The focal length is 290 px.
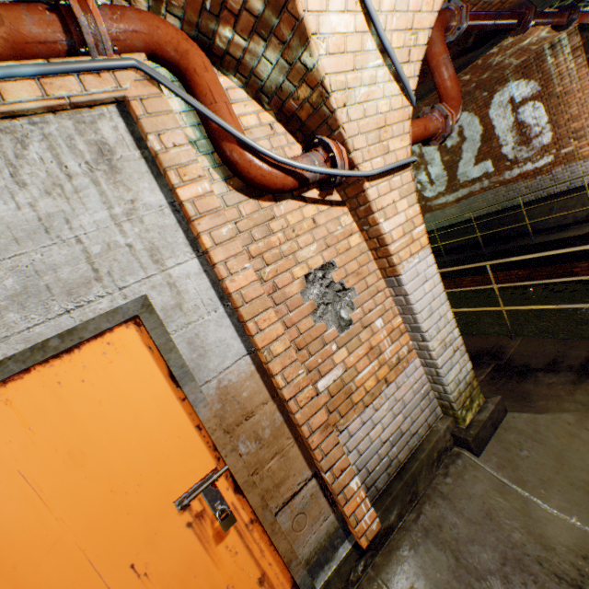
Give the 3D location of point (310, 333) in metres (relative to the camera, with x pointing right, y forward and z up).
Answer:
(0.12, 2.18, -0.29)

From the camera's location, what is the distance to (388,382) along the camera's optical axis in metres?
2.53

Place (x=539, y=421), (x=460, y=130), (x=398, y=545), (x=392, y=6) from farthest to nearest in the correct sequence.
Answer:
(x=460, y=130) → (x=539, y=421) → (x=398, y=545) → (x=392, y=6)

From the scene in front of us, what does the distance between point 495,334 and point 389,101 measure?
399 inches

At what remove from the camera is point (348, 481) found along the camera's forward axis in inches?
80.3

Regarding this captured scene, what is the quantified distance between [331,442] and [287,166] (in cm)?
185

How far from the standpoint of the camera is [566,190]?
8523mm

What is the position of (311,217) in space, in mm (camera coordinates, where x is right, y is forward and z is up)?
(131, 2266, 591)

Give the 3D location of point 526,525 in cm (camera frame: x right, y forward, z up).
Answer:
(171, 217, -170)

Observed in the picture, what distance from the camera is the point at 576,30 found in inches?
280

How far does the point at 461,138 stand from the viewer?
997 centimetres

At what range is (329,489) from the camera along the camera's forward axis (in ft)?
6.69

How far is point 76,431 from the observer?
141cm

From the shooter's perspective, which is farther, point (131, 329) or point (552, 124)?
point (552, 124)

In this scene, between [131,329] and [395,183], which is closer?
[131,329]

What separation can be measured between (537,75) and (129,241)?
1130 cm

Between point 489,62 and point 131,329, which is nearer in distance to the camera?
point 131,329

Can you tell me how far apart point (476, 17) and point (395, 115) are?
2.59m

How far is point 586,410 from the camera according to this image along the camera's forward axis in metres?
2.79

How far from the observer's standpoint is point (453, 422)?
2.77m

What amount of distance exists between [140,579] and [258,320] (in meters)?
1.43

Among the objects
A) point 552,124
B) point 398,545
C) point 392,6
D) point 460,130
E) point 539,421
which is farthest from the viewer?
point 460,130

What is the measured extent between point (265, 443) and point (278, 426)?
4.9 inches
